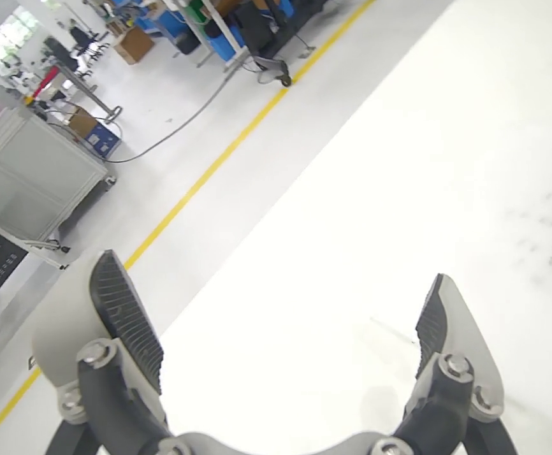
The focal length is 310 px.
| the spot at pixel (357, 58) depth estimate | 1.9 meters |
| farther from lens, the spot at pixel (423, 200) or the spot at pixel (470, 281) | the spot at pixel (423, 200) |
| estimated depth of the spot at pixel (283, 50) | 2.5 meters |
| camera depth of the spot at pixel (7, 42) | 5.6 meters |
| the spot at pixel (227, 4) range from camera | 2.7 meters |
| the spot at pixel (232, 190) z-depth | 1.8 meters |
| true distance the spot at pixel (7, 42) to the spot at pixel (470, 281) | 8.0 meters |
